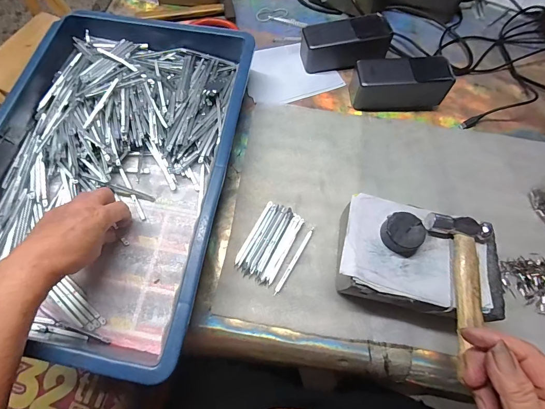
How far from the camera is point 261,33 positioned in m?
0.54

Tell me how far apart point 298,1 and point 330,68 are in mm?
171

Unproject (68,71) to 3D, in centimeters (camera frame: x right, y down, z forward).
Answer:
(-28.6, -18.6, 42.6)

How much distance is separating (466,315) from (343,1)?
508 mm

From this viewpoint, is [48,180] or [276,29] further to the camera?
[276,29]

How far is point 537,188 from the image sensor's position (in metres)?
0.44

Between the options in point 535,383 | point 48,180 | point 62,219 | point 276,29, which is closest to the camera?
point 535,383

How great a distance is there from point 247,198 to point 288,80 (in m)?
0.21

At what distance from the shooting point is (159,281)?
0.37 meters

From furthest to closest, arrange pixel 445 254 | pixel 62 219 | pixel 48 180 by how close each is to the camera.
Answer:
1. pixel 48 180
2. pixel 445 254
3. pixel 62 219

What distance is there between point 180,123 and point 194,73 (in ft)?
0.29

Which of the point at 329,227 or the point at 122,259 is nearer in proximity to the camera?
the point at 122,259

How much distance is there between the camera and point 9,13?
116.1cm

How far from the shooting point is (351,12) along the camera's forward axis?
0.55 metres

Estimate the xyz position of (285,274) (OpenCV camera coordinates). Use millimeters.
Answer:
(15, 82, 390)

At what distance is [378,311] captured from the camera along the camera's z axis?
379 millimetres

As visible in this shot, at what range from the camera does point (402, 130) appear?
1.566 ft

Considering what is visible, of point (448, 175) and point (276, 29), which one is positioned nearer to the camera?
point (448, 175)

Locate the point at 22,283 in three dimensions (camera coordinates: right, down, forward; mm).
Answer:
(-202, 64, 251)

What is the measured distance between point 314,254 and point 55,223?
0.28 meters

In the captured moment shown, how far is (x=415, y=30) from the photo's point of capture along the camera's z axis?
1.817ft

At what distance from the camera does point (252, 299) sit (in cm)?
37.9

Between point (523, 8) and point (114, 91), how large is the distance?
2.229ft
